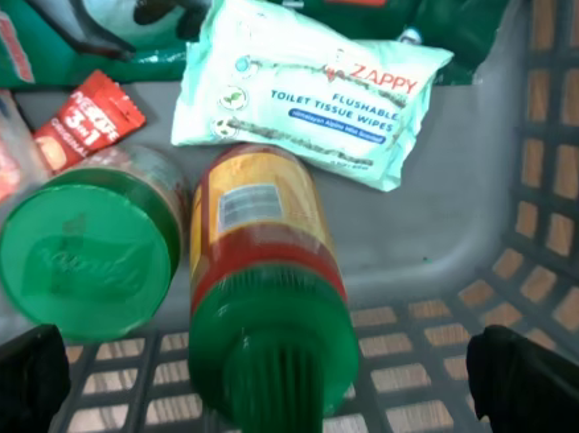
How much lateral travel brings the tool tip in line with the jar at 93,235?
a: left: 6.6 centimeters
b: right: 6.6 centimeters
a
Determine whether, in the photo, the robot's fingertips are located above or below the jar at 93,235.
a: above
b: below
b
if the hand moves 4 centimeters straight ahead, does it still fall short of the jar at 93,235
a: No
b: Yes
b
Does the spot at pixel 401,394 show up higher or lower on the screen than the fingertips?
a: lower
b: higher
a
